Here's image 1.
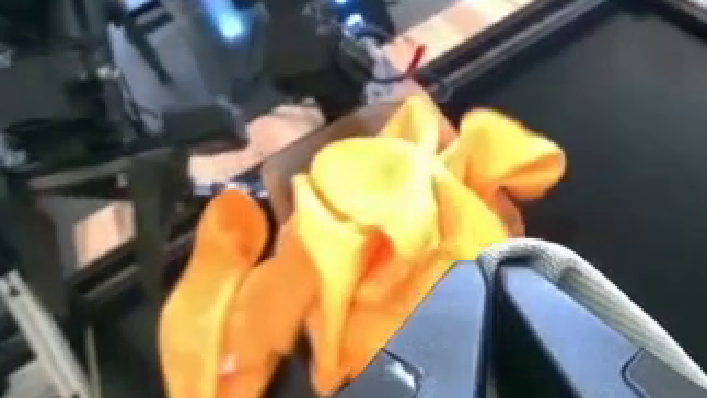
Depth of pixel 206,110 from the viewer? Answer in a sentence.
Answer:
The image puts pixel 206,110 at a depth of 0.427 m.
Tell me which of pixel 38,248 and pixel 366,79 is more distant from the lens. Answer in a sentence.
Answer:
From the camera's viewpoint, the farther of pixel 38,248 and pixel 366,79 is pixel 366,79.
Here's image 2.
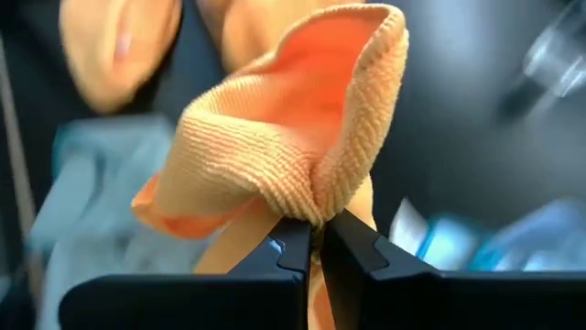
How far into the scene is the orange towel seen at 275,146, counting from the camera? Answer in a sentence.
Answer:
Looking through the camera, the orange towel seen at 275,146 is about 0.097 m away.
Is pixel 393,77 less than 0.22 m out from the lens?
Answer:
yes
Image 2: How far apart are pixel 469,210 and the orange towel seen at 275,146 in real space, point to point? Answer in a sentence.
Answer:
A string stretched from pixel 469,210 to the orange towel seen at 275,146 would measure 0.258 m.
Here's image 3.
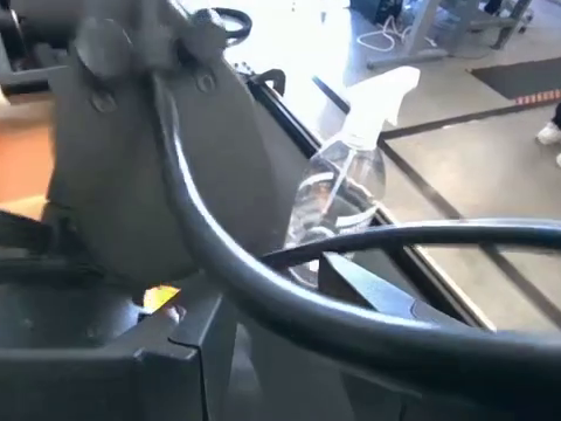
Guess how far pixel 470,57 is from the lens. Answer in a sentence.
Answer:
The distance from the camera to pixel 470,57 comes out to 3.043 m.
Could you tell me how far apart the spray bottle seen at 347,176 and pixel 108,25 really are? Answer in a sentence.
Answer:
The distance from the spray bottle seen at 347,176 to pixel 108,25 is 0.295 m.
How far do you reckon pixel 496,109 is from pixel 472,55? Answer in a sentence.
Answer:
The distance from pixel 496,109 to pixel 472,55 is 0.755 m.
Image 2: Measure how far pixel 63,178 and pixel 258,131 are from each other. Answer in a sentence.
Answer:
Pixel 63,178 and pixel 258,131 sit about 0.259 m from each other.
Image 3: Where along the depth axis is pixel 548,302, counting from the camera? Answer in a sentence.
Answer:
The distance from the camera to pixel 548,302 comes out to 1.607 m.
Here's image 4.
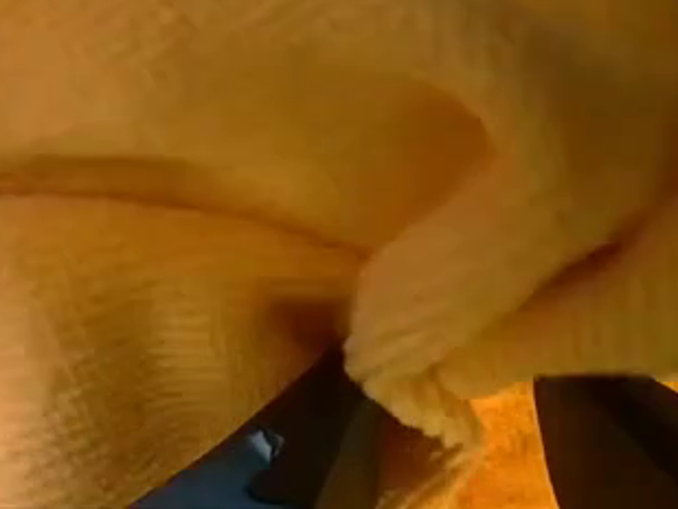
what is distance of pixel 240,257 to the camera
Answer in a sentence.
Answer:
Looking through the camera, pixel 240,257 is about 0.097 m away.
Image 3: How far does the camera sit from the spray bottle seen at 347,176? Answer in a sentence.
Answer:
The spray bottle seen at 347,176 appears at a camera distance of 0.371 m.
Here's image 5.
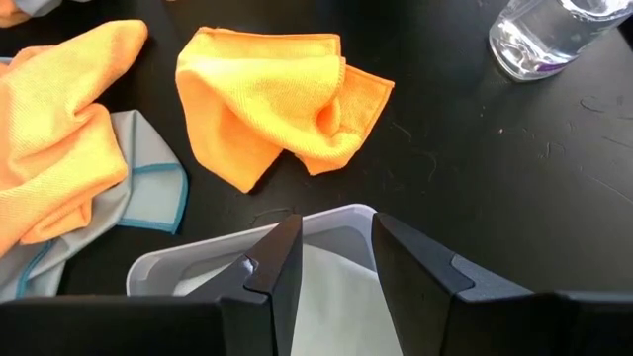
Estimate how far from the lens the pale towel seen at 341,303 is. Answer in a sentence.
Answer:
The pale towel seen at 341,303 appears at a camera distance of 0.237 m.
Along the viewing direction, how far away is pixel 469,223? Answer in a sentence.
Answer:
The z-distance from the camera to pixel 469,223 is 0.292 m.
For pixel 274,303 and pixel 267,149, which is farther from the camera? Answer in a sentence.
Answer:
Of pixel 274,303 and pixel 267,149, the one farther from the camera is pixel 267,149.
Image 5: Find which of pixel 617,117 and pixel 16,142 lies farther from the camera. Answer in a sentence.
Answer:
Of the two, pixel 617,117 and pixel 16,142, the farther is pixel 617,117.
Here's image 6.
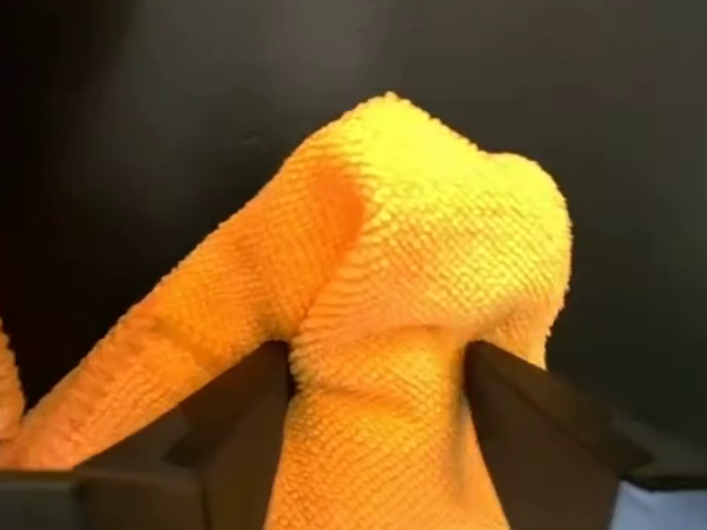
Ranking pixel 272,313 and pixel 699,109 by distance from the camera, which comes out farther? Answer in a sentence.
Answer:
Between pixel 699,109 and pixel 272,313, the one that lies farther from the camera is pixel 699,109.
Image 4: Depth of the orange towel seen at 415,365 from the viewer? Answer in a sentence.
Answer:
The distance from the camera to the orange towel seen at 415,365 comes out to 0.084 m.
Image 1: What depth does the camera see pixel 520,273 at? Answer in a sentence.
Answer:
By my estimate, pixel 520,273 is 0.098 m from the camera.
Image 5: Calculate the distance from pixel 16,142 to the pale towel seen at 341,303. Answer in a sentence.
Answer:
In the real scene, pixel 16,142 and the pale towel seen at 341,303 are separated by 0.297 m, point to point.
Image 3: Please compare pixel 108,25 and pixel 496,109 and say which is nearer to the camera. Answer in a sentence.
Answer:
In the comparison between pixel 108,25 and pixel 496,109, the closer to the camera is pixel 108,25.
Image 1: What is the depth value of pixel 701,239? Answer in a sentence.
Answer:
The distance from the camera to pixel 701,239 comes out to 0.566 m.
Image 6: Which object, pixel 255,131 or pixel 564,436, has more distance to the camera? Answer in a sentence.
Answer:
For pixel 255,131 versus pixel 564,436, the deeper object is pixel 255,131.
